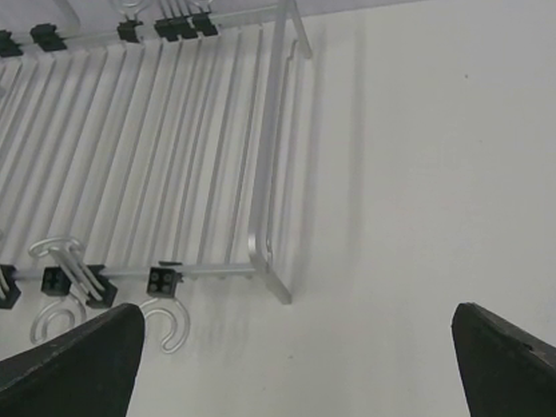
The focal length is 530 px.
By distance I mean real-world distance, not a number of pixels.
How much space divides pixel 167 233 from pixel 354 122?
217 millimetres

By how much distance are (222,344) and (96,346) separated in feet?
1.109

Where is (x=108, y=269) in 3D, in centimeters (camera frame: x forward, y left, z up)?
(43.5, 13.8, -5.0)

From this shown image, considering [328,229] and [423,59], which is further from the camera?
[423,59]

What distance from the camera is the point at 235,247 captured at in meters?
0.493

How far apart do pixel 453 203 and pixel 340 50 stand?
23.5 cm

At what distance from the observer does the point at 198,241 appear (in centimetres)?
50.8

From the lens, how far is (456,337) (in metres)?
0.144

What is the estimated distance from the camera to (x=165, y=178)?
22.09 inches

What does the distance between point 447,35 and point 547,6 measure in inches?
4.28

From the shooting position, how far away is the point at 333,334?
0.423 m

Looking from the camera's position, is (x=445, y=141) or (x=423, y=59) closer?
(x=445, y=141)

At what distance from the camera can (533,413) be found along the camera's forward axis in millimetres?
92

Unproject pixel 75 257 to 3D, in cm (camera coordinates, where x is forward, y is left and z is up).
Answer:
(41.7, 15.8, -3.9)

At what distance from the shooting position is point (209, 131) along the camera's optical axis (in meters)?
0.580

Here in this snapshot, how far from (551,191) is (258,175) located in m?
0.251

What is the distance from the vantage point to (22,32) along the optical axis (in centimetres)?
63.2

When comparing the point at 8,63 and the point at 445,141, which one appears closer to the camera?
the point at 445,141

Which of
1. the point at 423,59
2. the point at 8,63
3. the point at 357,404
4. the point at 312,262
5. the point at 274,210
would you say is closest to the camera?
the point at 357,404

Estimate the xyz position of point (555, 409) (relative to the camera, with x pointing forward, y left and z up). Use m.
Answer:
(0.084, -0.047, -0.034)

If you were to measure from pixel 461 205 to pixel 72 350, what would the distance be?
1.324 feet

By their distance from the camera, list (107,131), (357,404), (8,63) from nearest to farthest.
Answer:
(357,404), (107,131), (8,63)

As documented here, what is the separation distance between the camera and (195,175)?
55.2 cm
